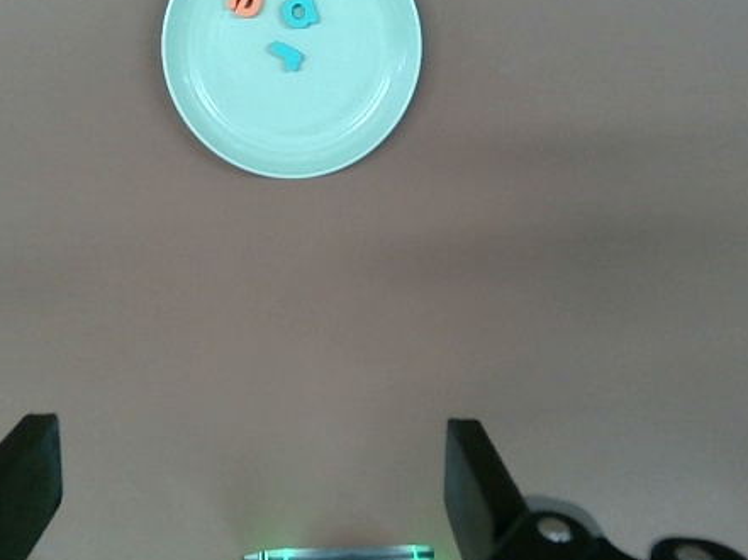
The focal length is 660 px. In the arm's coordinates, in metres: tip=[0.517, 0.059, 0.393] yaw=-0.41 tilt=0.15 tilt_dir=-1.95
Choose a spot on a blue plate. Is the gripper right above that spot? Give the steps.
Blue plate: at (277, 119)
Spot straight below the gripper: (282, 144)
Error right in the image ≈ -0.003 m
Error up in the image ≈ 0.020 m
Image right, in the arm's axes = (cos(yaw), sin(yaw)) = (cos(-0.41), sin(-0.41)) = (0.917, -0.399)
Image up, in the arm's axes = (-sin(yaw), cos(yaw)) = (0.399, 0.917)
Move = error right · image right + error up · image up = -0.003 · (0.917, -0.399) + 0.020 · (0.399, 0.917) = (0.005, 0.020) m
Target = tip + move = (0.517, 0.059) + (0.005, 0.020) = (0.522, 0.079) m
Length of the move = √(0.005² + 0.020²) = 0.021 m
Lined up (within 0.02 m)? 0.021 ≥ 0.02, so no
